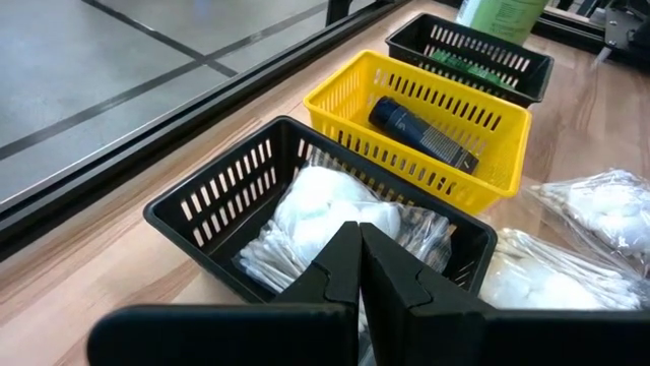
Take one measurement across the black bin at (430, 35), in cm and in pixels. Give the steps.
Physical size ≈ 15.9 cm
Edges: (397, 30), (547, 85)
Size in the image = √((547 − 397)² + (85 − 30)²) = 160 px
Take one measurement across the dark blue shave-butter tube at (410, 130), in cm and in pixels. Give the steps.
Physical size ≈ 10.2 cm
Edges: (375, 107), (471, 172)
Size in the image = √((471 − 375)² + (172 − 107)²) = 116 px
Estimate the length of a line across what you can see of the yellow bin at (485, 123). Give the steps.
Physical size ≈ 15.3 cm
Edges: (316, 88), (521, 170)
Size in the image = √((521 − 316)² + (170 − 88)²) = 221 px
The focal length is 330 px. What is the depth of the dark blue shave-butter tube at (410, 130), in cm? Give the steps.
Depth = focal length × physical size / size in the image = 330 × 10.2 / 116 = 29.0 cm
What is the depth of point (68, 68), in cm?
173.5
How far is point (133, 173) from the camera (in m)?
0.24
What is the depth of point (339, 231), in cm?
9.8
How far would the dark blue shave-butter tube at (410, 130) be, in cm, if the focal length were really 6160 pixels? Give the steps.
Depth = focal length × physical size / size in the image = 6160 × 10.2 / 116 = 541.7 cm
